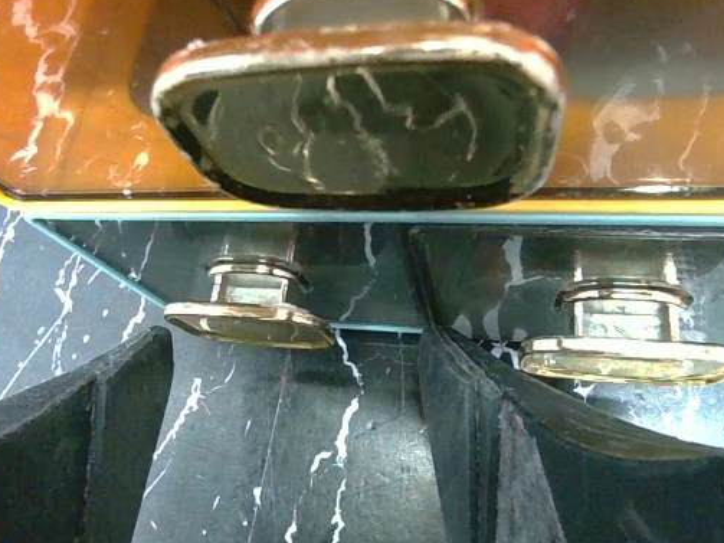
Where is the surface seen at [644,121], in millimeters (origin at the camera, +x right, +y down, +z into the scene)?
(33, -17, 68)

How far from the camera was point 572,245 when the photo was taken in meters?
0.097

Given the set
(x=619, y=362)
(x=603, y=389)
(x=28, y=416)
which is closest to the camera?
(x=28, y=416)

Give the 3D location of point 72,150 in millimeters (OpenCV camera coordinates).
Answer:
(-47, -20, 89)

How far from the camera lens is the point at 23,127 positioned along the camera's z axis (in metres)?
0.084

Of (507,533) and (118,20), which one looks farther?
(507,533)

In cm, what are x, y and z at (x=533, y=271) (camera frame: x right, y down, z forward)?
(3.2, 0.0, 10.9)

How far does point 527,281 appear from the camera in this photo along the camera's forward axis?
0.115 metres

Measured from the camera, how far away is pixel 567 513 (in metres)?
0.067

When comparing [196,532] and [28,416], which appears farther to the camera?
[196,532]

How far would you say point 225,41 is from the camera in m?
0.048

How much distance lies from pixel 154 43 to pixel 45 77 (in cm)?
2.0

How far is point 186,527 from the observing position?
6.14 inches

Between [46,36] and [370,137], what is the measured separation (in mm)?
43

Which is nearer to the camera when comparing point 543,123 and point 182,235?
point 543,123

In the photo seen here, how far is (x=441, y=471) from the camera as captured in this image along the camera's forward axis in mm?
128

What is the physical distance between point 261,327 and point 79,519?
0.052 metres

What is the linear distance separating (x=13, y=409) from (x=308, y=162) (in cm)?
6.4

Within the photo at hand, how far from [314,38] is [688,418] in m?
0.141

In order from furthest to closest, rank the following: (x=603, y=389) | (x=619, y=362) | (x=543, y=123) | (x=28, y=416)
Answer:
(x=603, y=389) → (x=619, y=362) → (x=28, y=416) → (x=543, y=123)

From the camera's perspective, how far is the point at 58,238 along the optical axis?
121 millimetres

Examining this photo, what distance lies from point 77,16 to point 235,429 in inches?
5.01

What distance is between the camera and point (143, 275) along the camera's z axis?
5.51 inches
